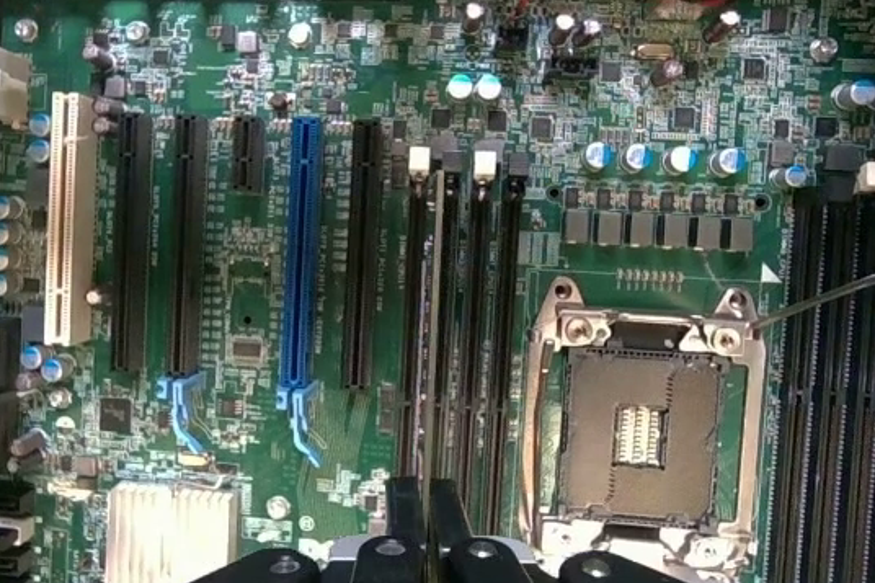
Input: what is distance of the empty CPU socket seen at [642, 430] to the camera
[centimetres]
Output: About 21.4 centimetres from the camera.
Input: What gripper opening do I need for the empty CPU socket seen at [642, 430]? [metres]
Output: My estimate is 0.048 metres.
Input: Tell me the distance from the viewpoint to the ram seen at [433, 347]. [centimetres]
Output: I'd say 21.6 centimetres.
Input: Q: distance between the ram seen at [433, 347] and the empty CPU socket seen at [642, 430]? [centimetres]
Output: Close to 7.5 centimetres.
